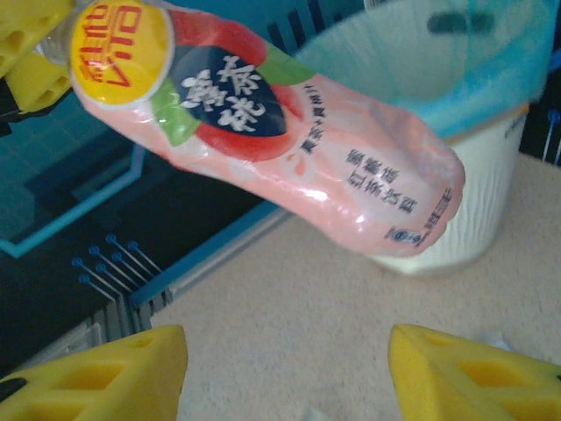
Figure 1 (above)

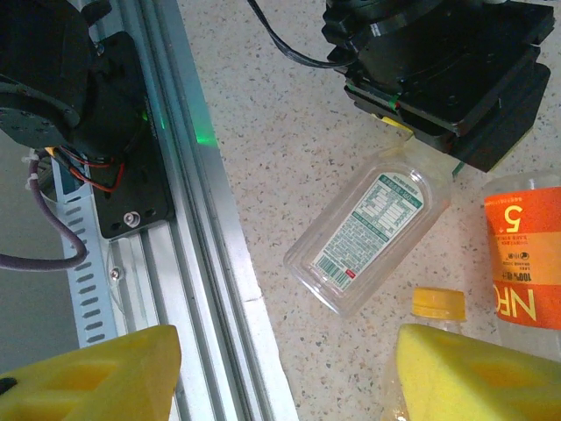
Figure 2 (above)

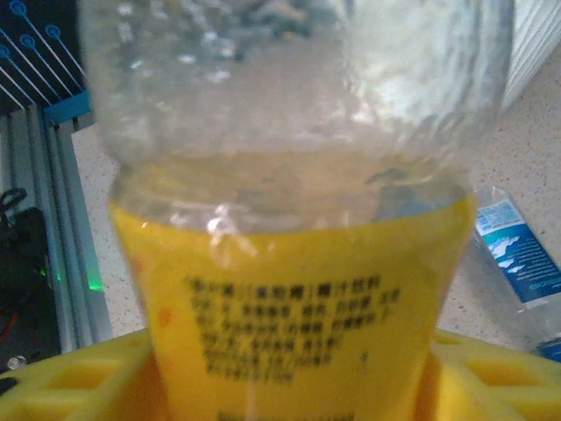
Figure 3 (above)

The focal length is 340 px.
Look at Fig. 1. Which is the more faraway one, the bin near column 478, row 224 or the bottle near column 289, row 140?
Depth comparison of the bin near column 478, row 224 and the bottle near column 289, row 140: the farther is the bin.

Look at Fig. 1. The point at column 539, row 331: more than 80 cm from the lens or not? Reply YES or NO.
NO

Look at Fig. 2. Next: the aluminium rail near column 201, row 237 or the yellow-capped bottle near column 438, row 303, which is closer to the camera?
Between the aluminium rail near column 201, row 237 and the yellow-capped bottle near column 438, row 303, the one more in the foreground is the yellow-capped bottle.

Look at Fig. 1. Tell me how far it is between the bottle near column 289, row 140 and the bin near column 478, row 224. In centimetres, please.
The bottle near column 289, row 140 and the bin near column 478, row 224 are 36.5 cm apart.

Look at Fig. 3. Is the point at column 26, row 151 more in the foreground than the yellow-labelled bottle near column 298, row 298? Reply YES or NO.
NO

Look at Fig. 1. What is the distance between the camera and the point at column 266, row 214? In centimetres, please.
In camera coordinates, the point at column 266, row 214 has a depth of 73.3 cm.

